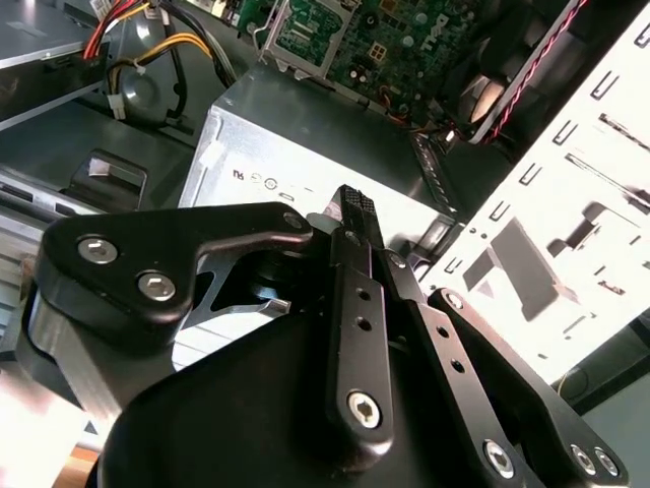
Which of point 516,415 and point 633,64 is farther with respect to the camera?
point 633,64

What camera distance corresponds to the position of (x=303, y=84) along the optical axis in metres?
0.297

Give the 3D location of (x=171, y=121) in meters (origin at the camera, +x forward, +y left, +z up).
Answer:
(0.345, 0.132, 0.104)

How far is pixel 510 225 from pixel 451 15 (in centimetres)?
17.9

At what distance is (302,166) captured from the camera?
20.4cm

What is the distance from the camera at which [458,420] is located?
0.070 meters

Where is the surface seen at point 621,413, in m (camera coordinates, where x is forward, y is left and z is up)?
(1.687, -1.260, -0.727)

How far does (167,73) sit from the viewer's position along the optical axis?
32.6cm

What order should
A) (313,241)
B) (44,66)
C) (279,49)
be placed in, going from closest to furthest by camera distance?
(313,241) → (44,66) → (279,49)

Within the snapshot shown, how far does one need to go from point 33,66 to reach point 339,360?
26.6cm

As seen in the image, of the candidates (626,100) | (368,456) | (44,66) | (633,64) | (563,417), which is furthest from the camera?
(626,100)

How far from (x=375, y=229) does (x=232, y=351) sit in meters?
0.082

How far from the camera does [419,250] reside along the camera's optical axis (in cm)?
22.3

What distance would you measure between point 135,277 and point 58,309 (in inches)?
0.57

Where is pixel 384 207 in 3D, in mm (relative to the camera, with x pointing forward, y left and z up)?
(216, -32, 18)

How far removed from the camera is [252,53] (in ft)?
1.036

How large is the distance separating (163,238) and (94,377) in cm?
2.9

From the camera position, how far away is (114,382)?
65mm

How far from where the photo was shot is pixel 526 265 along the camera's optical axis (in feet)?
1.020

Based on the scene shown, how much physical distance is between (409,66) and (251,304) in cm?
26.4

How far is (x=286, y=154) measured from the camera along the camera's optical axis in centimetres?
20.1

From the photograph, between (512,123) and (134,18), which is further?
(134,18)

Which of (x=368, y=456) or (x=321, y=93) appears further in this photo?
(x=321, y=93)
